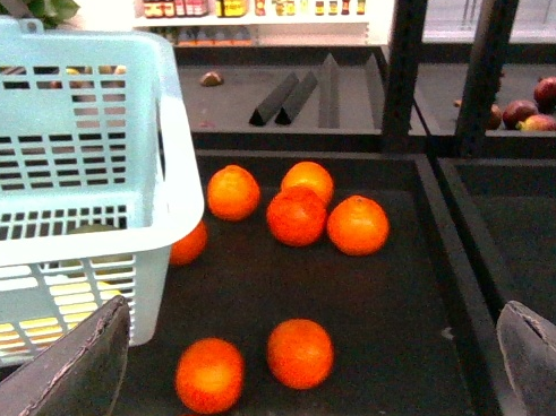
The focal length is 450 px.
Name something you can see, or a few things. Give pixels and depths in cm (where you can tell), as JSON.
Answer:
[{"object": "dark tray", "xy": [401, 391], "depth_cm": 51.6}, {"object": "basket", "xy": [40, 188], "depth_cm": 52.0}, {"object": "white shelf", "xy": [255, 20]}]

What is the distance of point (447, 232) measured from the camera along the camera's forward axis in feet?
2.206

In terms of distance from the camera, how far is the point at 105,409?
8.8cm

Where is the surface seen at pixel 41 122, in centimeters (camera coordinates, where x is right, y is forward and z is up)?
(-24.6, 46.6, 8.9)

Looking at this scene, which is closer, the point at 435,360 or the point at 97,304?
the point at 97,304

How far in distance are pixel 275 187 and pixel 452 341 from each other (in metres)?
0.343

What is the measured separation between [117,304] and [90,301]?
259 mm

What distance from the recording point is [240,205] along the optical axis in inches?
23.40

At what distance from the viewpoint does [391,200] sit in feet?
2.804

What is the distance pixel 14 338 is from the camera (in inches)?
13.05

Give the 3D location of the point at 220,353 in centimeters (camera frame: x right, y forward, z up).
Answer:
(-6.0, 46.4, -15.1)

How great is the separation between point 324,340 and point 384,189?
43.5cm

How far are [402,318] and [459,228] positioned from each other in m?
0.184

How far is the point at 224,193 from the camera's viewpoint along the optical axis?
557 millimetres

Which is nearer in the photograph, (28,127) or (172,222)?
(172,222)

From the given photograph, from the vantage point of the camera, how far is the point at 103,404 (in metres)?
0.087

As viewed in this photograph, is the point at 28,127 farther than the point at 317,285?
No

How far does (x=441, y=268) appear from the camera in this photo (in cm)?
64.7
